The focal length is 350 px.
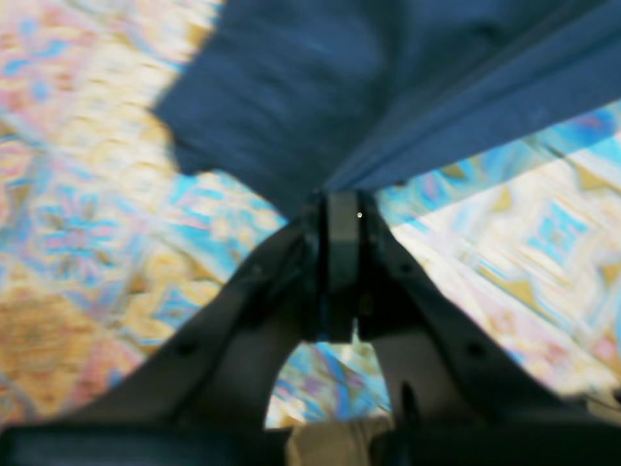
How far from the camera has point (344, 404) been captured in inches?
8.78

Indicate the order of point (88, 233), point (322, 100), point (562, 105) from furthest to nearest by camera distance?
point (88, 233) > point (322, 100) > point (562, 105)

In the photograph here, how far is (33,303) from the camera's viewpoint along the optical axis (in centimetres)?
28.0

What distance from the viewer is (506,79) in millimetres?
170

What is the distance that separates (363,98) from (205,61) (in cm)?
10.6

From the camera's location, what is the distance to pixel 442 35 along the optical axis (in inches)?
7.34

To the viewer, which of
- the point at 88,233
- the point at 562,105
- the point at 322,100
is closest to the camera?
the point at 562,105

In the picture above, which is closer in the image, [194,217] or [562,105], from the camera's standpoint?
[562,105]

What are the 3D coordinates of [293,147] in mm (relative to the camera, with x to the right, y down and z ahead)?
(-10, -54, 223)

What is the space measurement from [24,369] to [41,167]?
15.6 cm

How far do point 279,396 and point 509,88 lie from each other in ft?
0.75

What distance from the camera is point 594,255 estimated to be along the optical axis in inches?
7.19

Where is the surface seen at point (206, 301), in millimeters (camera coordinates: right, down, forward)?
(-70, 46, 243)

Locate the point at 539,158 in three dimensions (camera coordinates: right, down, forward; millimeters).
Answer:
(129, -42, 188)

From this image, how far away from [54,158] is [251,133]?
15.0 cm

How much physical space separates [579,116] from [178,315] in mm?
275

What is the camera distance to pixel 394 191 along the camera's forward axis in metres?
0.21

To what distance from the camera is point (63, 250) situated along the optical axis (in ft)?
0.89

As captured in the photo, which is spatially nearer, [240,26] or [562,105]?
[562,105]

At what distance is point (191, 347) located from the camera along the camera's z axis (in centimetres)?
6.4

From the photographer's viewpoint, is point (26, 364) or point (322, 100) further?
point (26, 364)

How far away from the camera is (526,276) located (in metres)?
0.19

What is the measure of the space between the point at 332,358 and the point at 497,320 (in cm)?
10.3
